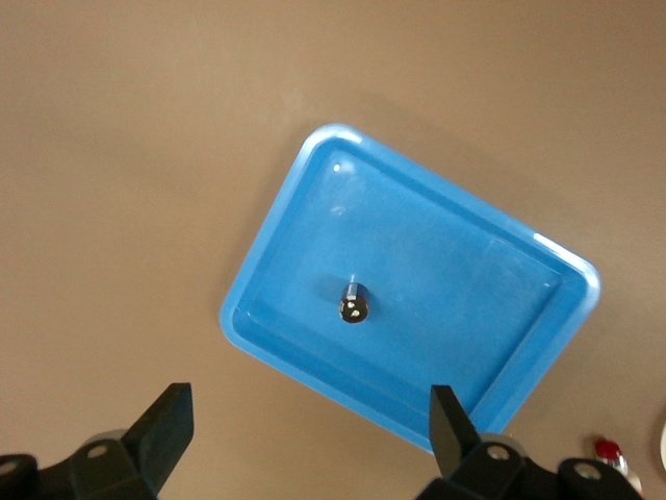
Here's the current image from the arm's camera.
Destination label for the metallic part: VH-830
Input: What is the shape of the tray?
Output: Rectangular with rounded corners
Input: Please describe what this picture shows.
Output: The picture shows a blue tray holding a small metallic object on a tan surface, with black gripper fingers at the lower edge and a small red-topped item partly visible at the lower right.
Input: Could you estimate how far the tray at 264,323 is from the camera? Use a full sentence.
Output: From the lens, the tray at 264,323 is about 46.7 cm away.
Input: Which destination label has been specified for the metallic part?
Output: The specified destination label is VH-830.
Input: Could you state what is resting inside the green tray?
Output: The tray is in fact blue, and a small, shiny metallic object rests inside it.
